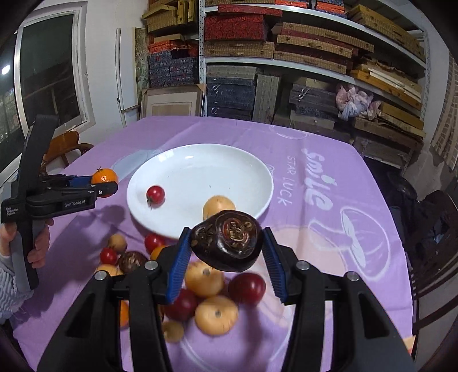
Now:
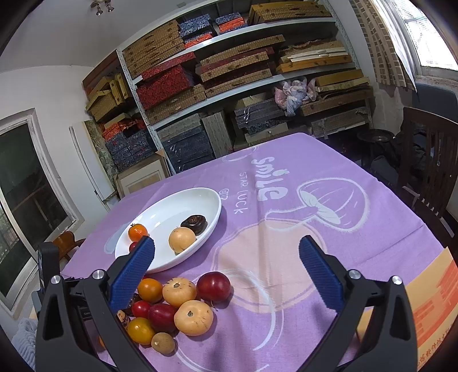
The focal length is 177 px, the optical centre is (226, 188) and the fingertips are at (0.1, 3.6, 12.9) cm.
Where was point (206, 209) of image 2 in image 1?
[255, 186]
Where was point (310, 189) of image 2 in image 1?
[351, 216]
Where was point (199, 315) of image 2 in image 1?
[228, 319]
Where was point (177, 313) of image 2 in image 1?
[200, 307]
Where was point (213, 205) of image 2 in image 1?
[264, 185]
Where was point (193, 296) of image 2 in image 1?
[221, 290]
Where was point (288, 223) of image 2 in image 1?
[326, 243]
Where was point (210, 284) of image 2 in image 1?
[249, 287]
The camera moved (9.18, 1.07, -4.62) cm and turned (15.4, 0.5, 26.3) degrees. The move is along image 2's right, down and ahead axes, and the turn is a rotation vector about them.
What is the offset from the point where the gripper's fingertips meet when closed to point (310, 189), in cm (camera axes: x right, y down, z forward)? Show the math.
Match in image 1: (351, 216)
Lens distortion: too large to triangulate
Depth ~ 31.0 cm
Right of the camera ~ 16.1 cm
Down from the camera ~ 0.2 cm
Offset = (right, down, depth) - fingertips = (16.1, 0.2, 31.0) - (0.1, 3.6, 12.9) = (16.0, -3.4, 18.1) cm
Would the fingertips close on that exact spot? no
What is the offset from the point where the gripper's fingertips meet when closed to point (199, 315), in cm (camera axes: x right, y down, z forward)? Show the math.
Match in image 1: (228, 319)
Lens distortion: too large to triangulate
Depth ~ 14.7 cm
Right of the camera ~ -2.8 cm
Down from the camera ~ 13.2 cm
Offset = (right, down, depth) - fingertips = (-2.8, 13.2, 14.7) - (0.1, 3.6, 12.9) = (-2.9, 9.6, 1.8) cm
Would the fingertips close on that exact spot? no
